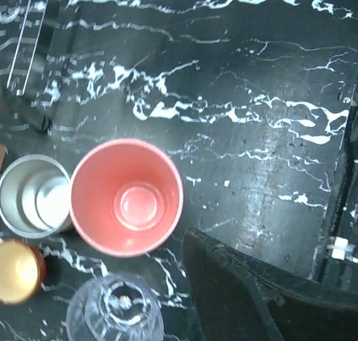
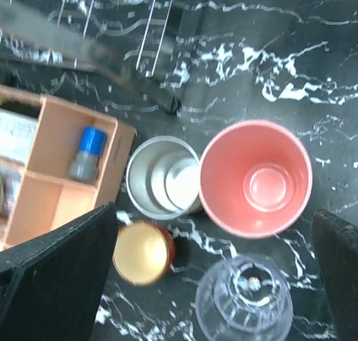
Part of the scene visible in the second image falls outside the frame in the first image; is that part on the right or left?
left

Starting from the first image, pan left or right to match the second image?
left

